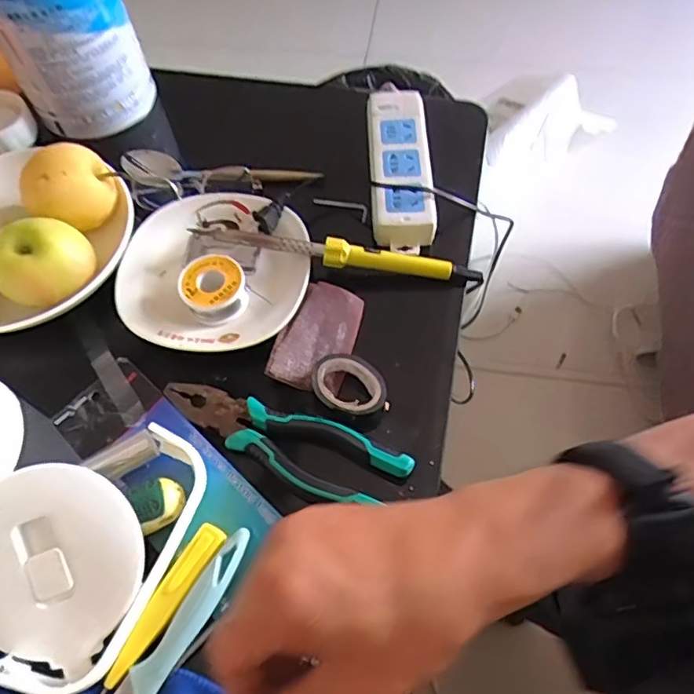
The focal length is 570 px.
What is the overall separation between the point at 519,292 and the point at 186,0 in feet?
3.771

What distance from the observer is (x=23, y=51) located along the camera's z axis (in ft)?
1.629

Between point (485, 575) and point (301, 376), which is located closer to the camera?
point (485, 575)

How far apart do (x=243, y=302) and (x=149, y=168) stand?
174 mm

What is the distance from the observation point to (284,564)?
0.224 meters

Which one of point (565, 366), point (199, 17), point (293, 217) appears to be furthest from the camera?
point (199, 17)

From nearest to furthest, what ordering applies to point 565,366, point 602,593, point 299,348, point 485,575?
point 485,575 → point 602,593 → point 299,348 → point 565,366

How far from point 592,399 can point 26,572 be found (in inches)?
31.07

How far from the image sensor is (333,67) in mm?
1610

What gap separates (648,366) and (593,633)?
2.468 feet

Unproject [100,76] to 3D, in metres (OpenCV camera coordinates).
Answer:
(-0.231, -0.254, 0.531)

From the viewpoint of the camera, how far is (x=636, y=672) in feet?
0.766

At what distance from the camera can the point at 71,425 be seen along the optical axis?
0.441 m

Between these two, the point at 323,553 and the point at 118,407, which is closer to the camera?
the point at 323,553

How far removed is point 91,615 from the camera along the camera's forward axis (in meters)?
0.353

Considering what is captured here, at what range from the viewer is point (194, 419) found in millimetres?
430

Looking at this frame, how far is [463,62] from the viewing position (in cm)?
114.8

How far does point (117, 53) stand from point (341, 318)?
33.3 centimetres

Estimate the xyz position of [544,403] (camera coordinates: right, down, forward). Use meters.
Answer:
(0.314, 0.091, 0.900)

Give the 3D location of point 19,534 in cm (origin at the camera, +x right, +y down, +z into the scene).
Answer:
(-20.6, 11.8, 35.6)

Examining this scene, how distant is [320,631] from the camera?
21.3cm

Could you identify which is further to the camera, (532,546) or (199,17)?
(199,17)

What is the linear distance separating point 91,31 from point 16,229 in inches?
7.93
